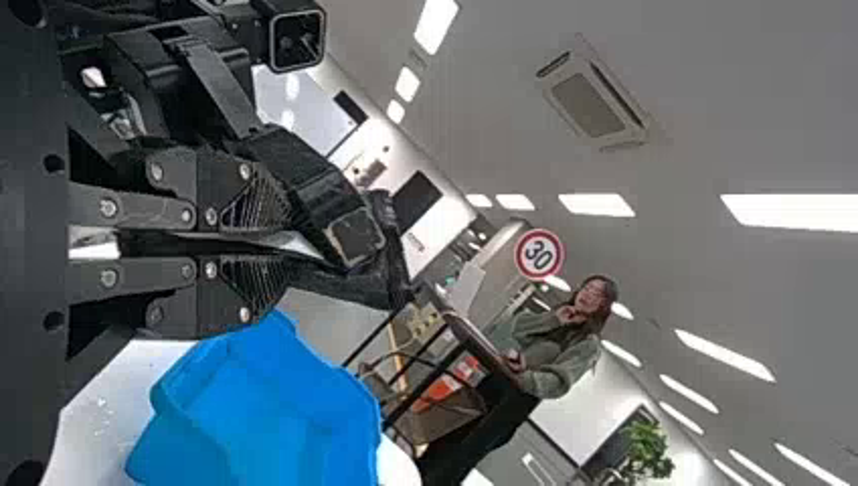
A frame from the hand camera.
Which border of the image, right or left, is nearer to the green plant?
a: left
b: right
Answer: b: right
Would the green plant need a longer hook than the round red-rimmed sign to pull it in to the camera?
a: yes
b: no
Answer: a: yes
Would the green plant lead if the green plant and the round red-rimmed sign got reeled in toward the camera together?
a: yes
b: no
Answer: b: no
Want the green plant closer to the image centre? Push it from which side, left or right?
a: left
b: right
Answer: b: right
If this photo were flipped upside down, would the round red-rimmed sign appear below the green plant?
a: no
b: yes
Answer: b: yes
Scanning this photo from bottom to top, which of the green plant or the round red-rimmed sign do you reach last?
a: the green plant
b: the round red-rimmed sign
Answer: b: the round red-rimmed sign
